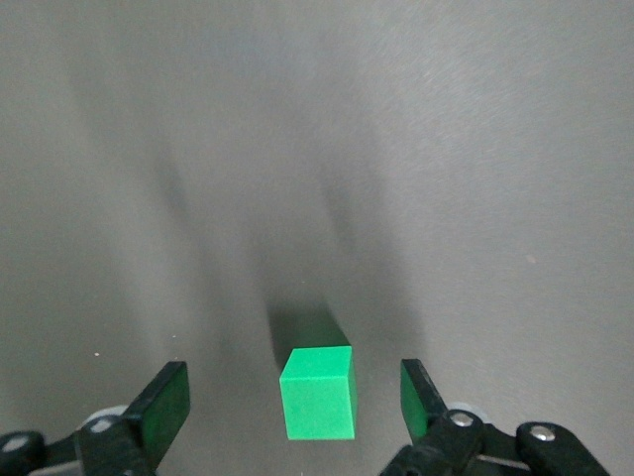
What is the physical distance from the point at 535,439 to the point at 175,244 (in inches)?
7.81

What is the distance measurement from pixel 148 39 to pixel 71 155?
0.08 metres

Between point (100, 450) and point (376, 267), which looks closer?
point (100, 450)

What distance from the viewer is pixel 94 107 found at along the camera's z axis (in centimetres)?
21.8

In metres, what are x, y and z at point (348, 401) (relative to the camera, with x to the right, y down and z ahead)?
(0.014, 0.081, 0.195)

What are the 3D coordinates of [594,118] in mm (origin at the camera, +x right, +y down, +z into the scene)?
(135, -61, 187)

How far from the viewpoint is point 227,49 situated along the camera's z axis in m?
0.20

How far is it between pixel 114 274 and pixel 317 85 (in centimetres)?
16.4

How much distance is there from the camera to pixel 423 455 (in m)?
0.09

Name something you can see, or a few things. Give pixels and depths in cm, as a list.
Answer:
- green cube (318, 393): 19.6 cm

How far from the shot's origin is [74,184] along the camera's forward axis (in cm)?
22.6

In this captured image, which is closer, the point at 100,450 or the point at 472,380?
the point at 100,450

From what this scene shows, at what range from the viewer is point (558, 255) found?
0.20m

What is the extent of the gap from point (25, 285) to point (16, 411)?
0.293 feet

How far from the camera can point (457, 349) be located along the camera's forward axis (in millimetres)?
217

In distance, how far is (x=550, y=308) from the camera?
206 mm

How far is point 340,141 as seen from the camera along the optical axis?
207 millimetres
